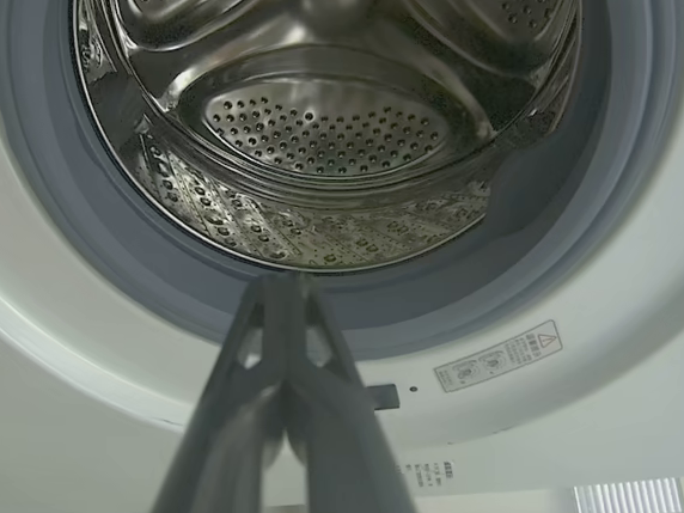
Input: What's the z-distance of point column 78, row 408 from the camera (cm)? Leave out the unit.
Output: 40.7
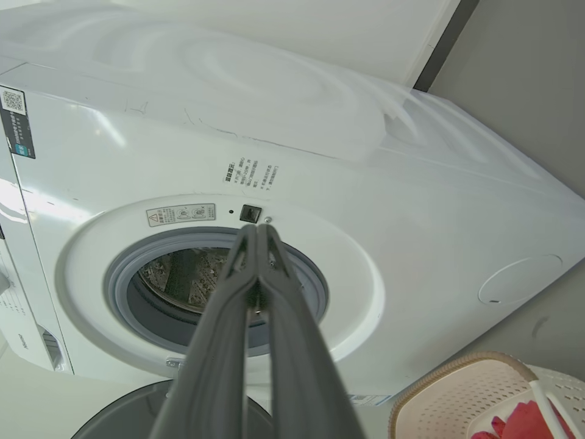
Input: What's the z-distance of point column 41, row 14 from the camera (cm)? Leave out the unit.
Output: 34.2
